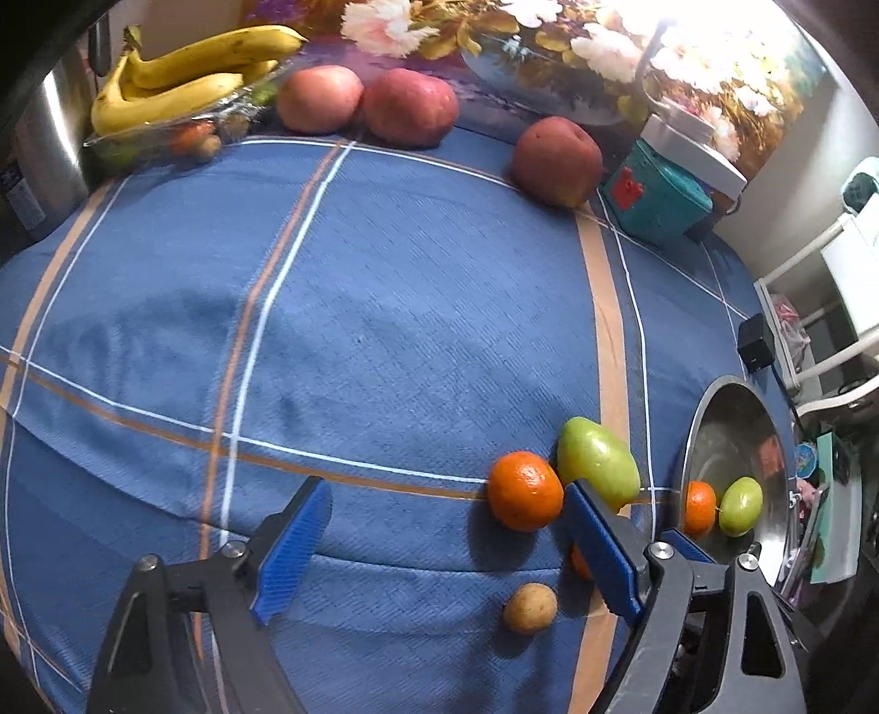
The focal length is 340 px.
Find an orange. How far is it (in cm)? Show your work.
Position in the image: (526, 492)
Opposite edges: (490, 507), (556, 474)
Apparent size = sqrt((556 - 490)^2 + (507 - 474)^2) = 74 px
Physical size: about 3.1 cm
Distance = focal length * physical size / apparent size = 340 * 3.1 / 74 = 14.2 cm
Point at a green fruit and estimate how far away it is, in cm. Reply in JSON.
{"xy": [593, 455], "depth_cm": 14.5}
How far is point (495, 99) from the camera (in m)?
0.227
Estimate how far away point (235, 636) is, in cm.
4.2
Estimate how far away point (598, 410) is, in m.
0.184
